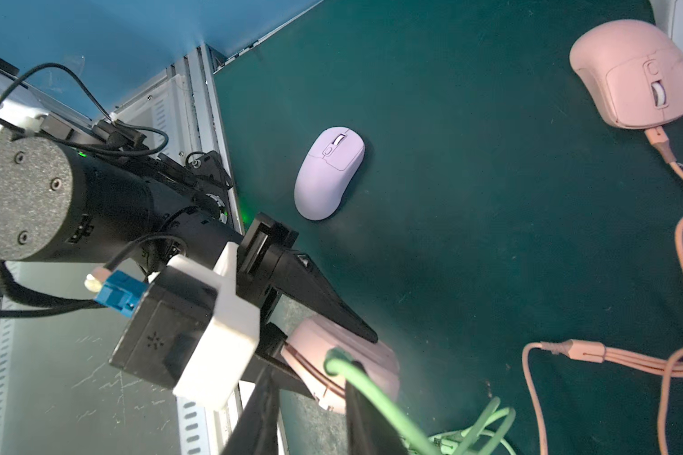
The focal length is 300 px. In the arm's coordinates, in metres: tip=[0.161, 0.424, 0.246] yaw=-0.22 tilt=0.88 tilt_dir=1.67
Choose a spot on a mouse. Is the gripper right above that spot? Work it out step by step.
Mouse: pixel (335, 155)
Where the gripper would land: (390, 353)
Offset right in the image: about -0.039 m
Offset up in the image: about 0.198 m
Image right, in the arm's axes = (cos(yaw), sin(yaw)) = (cos(-0.22), sin(-0.22)) = (0.976, -0.218)
Image up, in the arm's axes = (-sin(yaw), cos(yaw)) = (0.218, 0.976)
Move = offset right * image right + offset up * image up = -0.039 * (0.976, -0.218) + 0.198 * (0.218, 0.976) = (0.005, 0.202) m
Target = tip + move = (0.161, 0.424) + (0.005, 0.202) = (0.166, 0.626) m
Distance to move = sqrt(0.005^2 + 0.202^2) = 0.202 m
Lined up (within 0.02 m)? 0.202 >= 0.02, so no
